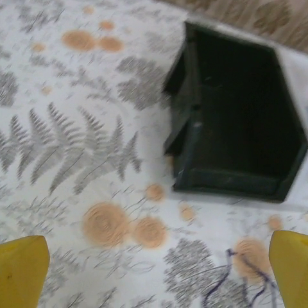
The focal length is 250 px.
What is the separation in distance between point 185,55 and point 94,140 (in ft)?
0.415

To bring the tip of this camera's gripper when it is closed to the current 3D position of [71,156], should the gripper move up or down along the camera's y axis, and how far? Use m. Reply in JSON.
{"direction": "up", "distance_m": 0.032}

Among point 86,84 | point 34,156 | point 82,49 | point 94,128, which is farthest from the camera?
point 82,49

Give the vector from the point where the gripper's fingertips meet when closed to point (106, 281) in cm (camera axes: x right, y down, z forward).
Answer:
(-3.9, 6.8, 10.6)

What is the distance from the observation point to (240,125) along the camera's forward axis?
32.7 cm

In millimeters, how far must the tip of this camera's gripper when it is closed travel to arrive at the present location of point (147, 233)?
140

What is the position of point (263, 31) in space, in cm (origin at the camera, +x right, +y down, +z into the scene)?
(21.7, -24.2, 49.0)

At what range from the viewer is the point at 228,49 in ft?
0.961

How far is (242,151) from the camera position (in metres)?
0.306

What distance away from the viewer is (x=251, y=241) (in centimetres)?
25.4

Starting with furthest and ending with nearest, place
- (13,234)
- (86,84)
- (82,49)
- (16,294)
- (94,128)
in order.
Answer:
1. (82,49)
2. (86,84)
3. (94,128)
4. (13,234)
5. (16,294)

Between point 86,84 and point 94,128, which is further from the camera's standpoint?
point 86,84

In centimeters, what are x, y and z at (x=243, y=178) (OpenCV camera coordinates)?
(8.5, 2.3, 23.7)

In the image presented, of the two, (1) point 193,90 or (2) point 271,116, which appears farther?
(2) point 271,116

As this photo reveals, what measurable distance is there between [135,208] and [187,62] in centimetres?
14.9

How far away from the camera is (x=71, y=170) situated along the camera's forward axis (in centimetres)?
23.6

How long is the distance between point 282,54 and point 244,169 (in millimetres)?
144

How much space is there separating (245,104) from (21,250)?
321 millimetres

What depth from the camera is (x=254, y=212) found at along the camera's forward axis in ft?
0.894

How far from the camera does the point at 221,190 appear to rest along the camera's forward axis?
234mm

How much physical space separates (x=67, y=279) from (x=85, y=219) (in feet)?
0.158

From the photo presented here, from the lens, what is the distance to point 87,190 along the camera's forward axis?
231 millimetres

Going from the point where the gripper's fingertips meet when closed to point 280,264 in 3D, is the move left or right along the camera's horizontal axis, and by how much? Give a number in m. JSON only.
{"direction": "right", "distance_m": 0.042}

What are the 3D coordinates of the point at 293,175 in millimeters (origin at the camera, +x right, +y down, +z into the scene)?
(135, 21, 241)

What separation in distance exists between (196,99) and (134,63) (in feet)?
0.494

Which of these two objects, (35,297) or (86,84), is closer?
(35,297)

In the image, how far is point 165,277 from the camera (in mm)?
215
